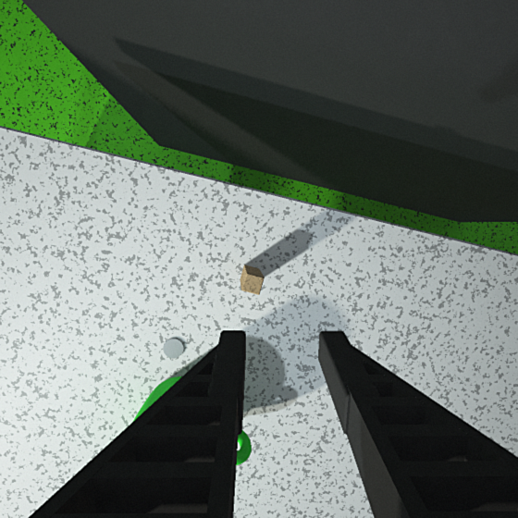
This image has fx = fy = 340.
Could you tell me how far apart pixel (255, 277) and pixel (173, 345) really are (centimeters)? 11.3
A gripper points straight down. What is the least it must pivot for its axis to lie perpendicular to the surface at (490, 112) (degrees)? 90
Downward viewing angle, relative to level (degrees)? 82
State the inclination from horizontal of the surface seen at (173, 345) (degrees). 0
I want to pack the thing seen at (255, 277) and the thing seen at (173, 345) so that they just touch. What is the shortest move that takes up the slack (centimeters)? 7.9
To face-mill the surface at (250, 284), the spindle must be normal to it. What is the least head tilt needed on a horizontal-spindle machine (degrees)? 89
